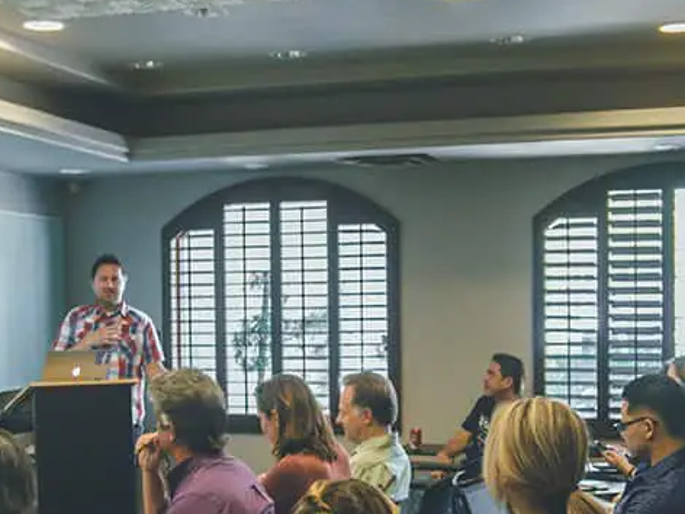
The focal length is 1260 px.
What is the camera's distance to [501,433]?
3159 mm

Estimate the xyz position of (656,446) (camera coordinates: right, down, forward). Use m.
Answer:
(1.08, 0.65, 4.32)

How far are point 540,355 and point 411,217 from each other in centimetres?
125

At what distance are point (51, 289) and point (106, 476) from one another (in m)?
3.76

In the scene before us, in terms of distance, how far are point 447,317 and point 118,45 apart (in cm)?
294

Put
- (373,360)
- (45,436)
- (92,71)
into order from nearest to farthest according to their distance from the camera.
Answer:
(45,436) → (92,71) → (373,360)

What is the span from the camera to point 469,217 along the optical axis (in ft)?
27.4

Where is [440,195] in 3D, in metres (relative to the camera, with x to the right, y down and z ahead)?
(0.65, -0.40, 8.42)

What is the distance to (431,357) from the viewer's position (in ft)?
27.6

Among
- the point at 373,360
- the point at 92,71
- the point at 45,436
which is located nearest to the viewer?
the point at 45,436

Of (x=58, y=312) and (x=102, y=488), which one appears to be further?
(x=58, y=312)

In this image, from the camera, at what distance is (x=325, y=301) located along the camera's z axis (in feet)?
28.2

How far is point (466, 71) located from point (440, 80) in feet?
0.87

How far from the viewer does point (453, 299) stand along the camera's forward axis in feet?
27.5

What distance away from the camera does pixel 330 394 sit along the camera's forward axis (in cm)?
858

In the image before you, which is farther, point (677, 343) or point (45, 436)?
point (677, 343)

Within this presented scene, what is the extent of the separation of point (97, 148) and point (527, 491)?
16.4ft

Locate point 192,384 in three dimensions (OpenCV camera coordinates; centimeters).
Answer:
(-46, 39, 388)

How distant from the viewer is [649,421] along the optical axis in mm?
4325

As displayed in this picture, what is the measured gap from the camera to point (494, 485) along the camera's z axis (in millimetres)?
3149

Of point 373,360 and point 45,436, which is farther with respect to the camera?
point 373,360

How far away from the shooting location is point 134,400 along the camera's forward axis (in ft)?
20.4

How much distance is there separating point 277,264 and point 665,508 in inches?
194
